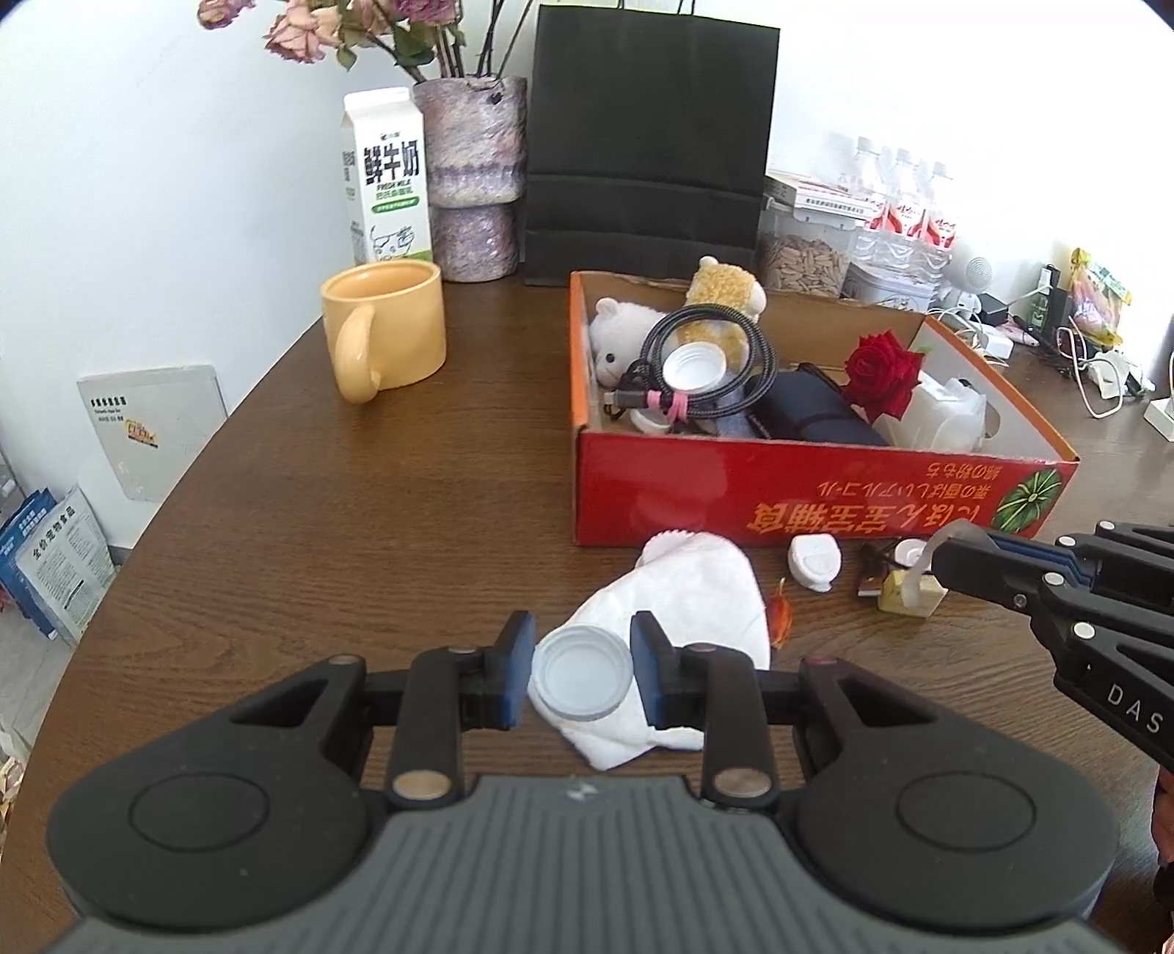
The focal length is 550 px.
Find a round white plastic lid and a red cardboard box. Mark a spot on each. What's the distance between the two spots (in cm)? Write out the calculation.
Round white plastic lid: at (695, 369), depth ~ 34.4 cm
Red cardboard box: at (637, 485), depth ~ 24.9 cm
Offset in the image plane ~ 8.9 cm
Depth offset = 34.4 - 24.9 = 9.5 cm
Straight-line distance = sqrt(offset in the image plane**2 + depth offset**2) = sqrt(8.9**2 + 9.5**2) = 13.0 cm
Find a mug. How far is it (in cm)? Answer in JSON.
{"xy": [381, 310], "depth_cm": 35.1}
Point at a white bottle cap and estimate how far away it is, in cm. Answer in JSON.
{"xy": [813, 558], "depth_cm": 26.0}
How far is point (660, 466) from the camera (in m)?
0.241
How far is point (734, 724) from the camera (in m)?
0.075
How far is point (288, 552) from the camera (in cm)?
26.5
